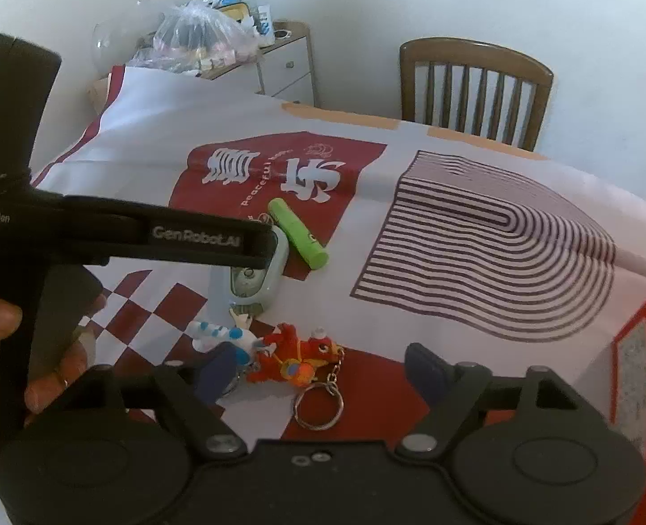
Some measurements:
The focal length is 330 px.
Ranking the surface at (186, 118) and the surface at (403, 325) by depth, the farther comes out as the surface at (186, 118).
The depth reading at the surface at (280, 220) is 28 centimeters.
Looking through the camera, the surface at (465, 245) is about 25 centimeters away.
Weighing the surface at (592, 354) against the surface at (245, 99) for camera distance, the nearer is the surface at (592, 354).
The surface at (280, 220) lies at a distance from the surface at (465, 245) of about 15 centimeters.
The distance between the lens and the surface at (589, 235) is 23 centimeters.
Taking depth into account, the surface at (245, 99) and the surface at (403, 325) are 49 centimeters apart.
